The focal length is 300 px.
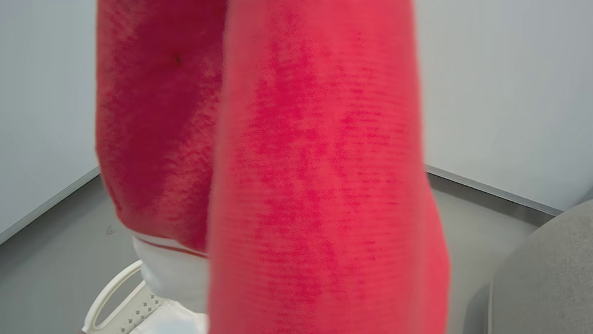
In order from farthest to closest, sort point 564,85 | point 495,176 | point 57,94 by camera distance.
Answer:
1. point 495,176
2. point 57,94
3. point 564,85

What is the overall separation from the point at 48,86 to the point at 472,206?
87.1cm

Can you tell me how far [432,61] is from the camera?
538 millimetres

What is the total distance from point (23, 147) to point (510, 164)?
881mm

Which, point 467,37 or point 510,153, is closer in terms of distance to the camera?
point 467,37

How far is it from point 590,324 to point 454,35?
449 mm

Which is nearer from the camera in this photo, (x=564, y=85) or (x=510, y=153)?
(x=564, y=85)

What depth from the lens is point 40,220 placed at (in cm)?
63.2

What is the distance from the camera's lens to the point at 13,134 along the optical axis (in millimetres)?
482

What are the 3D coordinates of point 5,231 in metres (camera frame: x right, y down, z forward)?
(-0.496, 0.109, 0.521)

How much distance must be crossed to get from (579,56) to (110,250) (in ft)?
2.873

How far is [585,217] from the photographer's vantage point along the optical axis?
0.991ft

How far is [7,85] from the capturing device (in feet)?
1.488

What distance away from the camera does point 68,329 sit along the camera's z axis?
48.2 cm

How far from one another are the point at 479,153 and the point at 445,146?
68 mm

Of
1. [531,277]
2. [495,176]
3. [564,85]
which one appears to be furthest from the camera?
[495,176]

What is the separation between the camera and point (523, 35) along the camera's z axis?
1.473ft

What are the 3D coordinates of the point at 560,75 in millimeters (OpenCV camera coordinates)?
(430, -150, 454)

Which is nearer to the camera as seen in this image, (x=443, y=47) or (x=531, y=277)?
(x=531, y=277)

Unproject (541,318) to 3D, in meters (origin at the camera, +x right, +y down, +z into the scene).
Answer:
(0.251, 0.156, 0.283)

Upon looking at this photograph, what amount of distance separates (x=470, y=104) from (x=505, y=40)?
123 mm

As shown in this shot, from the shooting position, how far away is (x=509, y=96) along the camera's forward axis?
50.8 centimetres

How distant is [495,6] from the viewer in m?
0.446
